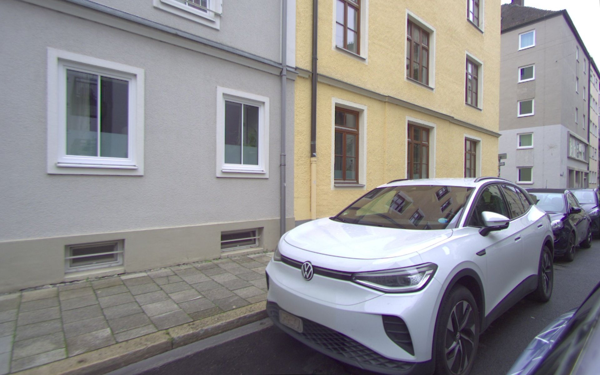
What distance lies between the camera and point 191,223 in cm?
535

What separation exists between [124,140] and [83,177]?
76cm

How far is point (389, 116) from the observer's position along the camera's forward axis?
29.6 ft

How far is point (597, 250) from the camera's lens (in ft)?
24.0

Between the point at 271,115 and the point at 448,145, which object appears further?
the point at 448,145

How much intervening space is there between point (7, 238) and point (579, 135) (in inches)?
1503

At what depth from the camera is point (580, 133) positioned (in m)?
27.8

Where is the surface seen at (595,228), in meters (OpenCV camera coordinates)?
(8.67, 1.25, 8.98)

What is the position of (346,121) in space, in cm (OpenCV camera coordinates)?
(133, -160, 823)

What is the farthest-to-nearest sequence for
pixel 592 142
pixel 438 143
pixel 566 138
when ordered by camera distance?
pixel 592 142
pixel 566 138
pixel 438 143

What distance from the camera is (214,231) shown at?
5574 millimetres

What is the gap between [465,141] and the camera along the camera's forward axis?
1259 centimetres

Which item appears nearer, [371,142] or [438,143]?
[371,142]

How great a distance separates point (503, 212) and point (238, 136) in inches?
178

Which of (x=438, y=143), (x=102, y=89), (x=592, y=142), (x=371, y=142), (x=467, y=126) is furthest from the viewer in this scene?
(x=592, y=142)

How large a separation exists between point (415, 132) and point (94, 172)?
1013 centimetres

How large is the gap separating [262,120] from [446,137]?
7.98m

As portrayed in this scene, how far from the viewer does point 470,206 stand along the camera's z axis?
2.94m

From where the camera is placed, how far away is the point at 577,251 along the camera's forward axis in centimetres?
650

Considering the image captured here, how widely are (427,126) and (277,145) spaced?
6594 millimetres

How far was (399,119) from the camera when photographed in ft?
30.8

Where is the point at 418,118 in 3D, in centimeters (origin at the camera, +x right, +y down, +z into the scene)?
(396, -204, 1005)

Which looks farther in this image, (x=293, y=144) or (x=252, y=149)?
(x=293, y=144)
